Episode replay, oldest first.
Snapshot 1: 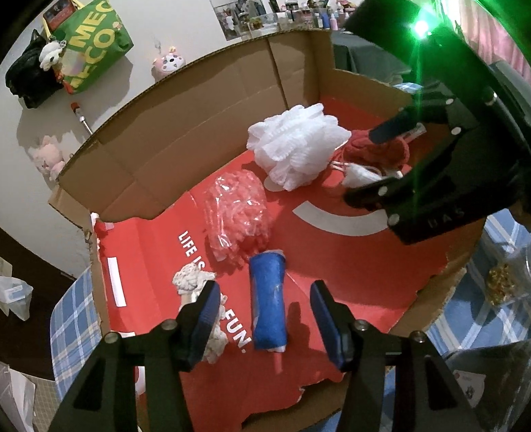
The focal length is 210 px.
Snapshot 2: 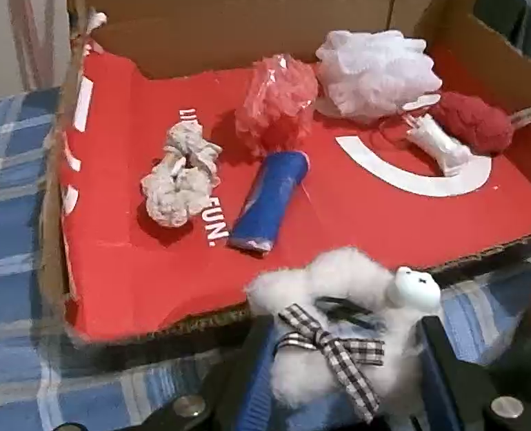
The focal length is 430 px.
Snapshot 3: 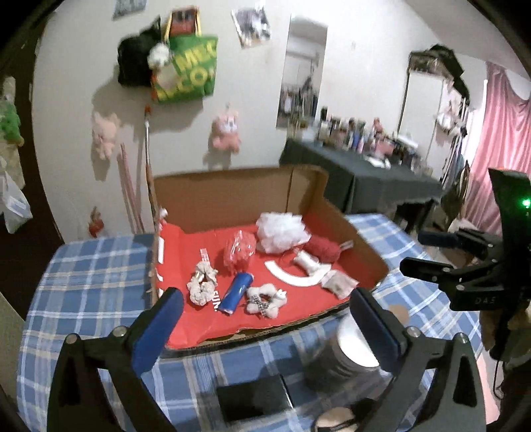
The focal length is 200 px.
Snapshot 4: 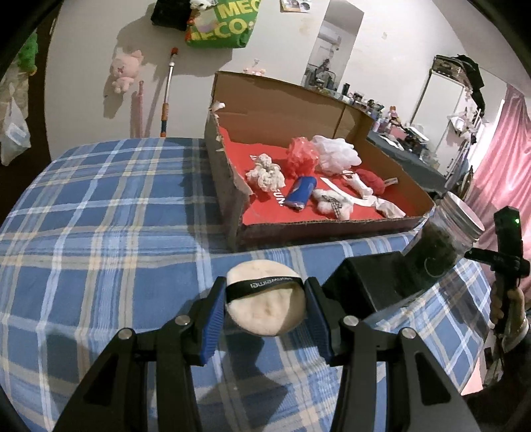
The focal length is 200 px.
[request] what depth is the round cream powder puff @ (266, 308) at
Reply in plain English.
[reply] Around 10.5cm.
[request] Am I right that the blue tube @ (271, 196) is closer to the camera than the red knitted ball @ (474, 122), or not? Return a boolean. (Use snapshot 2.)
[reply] true
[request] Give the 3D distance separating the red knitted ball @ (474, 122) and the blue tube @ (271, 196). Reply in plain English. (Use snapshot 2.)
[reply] Looks like 18.8cm.
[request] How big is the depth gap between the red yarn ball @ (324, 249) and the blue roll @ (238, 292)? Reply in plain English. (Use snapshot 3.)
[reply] Just about 9.1cm.
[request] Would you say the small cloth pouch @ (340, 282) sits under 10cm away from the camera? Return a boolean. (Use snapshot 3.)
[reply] false
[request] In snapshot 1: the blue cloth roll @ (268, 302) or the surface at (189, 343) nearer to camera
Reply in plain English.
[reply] Pretty sure it's the surface at (189, 343).
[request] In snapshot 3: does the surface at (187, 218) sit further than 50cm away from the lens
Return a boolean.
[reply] false
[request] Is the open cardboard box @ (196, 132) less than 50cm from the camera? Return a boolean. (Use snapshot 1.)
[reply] true
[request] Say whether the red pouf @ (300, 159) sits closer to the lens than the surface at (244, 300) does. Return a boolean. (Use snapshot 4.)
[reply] false
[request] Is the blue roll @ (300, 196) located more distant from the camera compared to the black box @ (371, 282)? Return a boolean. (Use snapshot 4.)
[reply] true
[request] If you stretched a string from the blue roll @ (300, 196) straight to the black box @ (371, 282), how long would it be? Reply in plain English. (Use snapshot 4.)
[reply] Just about 16.1cm.
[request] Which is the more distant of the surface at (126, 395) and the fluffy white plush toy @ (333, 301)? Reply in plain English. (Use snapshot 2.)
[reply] It would be the surface at (126, 395).
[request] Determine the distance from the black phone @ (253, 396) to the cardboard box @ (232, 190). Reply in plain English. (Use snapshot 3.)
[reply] Around 35.3cm.
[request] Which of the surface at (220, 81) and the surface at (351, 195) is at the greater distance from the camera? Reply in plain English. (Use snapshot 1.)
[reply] The surface at (220, 81), I'd say.
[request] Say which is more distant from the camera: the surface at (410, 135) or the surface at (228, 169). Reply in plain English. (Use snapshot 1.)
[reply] It would be the surface at (228, 169).
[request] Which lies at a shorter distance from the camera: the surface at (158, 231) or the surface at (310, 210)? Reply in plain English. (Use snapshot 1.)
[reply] The surface at (310, 210) is closer to the camera.
